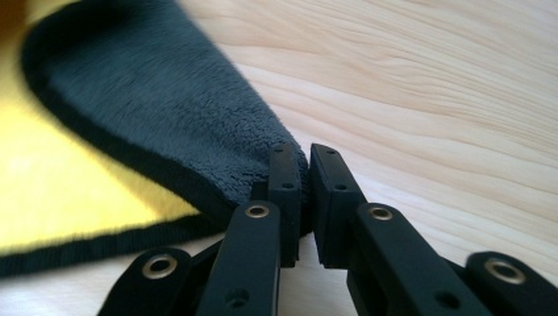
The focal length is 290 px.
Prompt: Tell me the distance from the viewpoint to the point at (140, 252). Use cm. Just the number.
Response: 8.7

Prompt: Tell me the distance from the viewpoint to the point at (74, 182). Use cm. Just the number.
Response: 9.3

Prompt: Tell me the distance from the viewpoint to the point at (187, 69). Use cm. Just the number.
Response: 12.7

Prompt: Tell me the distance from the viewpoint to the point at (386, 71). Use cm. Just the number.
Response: 16.2

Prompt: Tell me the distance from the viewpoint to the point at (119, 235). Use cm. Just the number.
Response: 8.8

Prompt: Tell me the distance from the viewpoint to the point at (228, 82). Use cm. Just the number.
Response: 12.5

